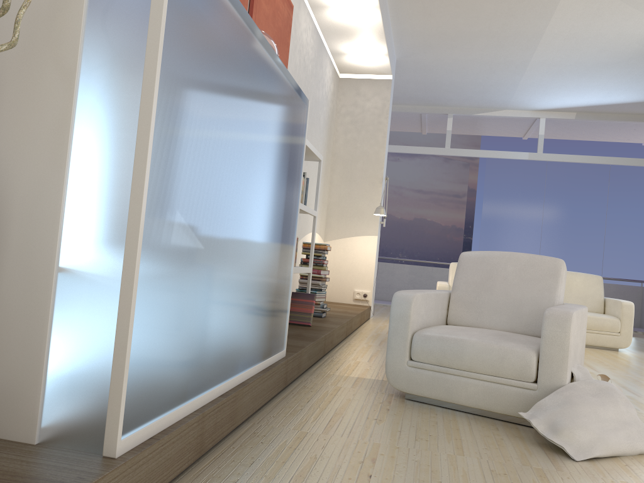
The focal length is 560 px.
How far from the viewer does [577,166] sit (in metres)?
9.38

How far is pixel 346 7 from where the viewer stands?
558 centimetres

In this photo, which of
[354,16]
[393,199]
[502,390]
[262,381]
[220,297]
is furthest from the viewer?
[393,199]

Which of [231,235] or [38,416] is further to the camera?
[231,235]

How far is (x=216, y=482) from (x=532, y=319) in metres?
2.15

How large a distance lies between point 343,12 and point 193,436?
494 cm

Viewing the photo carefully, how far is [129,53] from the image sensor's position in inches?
56.1

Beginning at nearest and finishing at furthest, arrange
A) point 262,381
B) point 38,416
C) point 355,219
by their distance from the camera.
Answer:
point 38,416
point 262,381
point 355,219

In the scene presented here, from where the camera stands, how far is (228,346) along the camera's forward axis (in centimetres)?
211

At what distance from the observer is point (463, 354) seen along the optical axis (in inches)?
110

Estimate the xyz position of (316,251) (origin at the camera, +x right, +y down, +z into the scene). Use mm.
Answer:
(-51, 98, 5276)

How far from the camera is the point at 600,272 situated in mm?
9226

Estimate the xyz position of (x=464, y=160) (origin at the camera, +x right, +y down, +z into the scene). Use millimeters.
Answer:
(4365, -2476, 17090)

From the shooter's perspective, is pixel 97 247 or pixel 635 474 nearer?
pixel 97 247

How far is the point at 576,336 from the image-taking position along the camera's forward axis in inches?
108

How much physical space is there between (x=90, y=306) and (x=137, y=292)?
0.12m

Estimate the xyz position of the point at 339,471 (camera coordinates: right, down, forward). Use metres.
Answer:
(0.06, 0.77, 1.87)

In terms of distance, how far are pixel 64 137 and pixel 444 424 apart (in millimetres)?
1999

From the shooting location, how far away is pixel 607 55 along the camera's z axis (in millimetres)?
6969

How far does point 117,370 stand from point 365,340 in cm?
391

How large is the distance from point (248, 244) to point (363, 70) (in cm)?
565

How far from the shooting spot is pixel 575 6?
5817 millimetres
